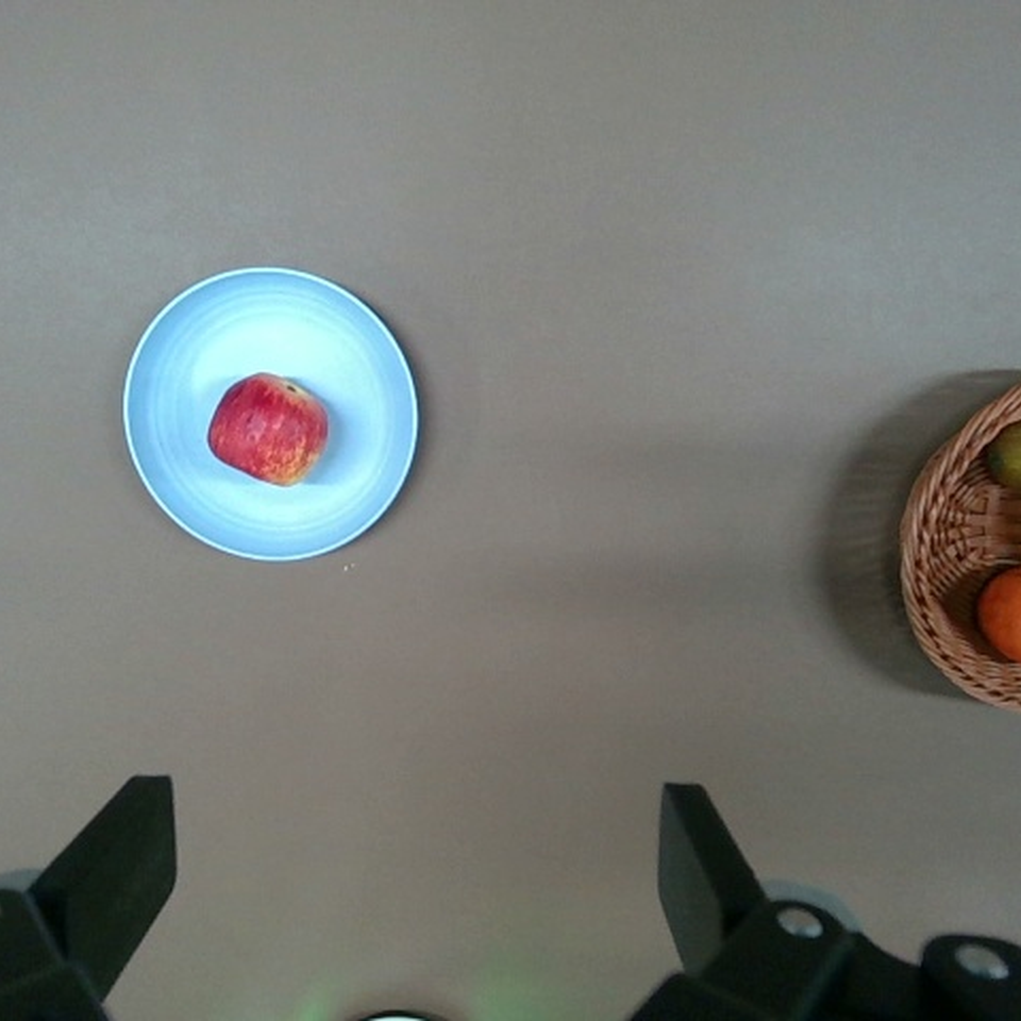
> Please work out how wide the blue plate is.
7.8 inches
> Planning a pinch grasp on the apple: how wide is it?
2.7 inches
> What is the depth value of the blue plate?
22.1 inches
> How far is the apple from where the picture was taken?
20.2 inches
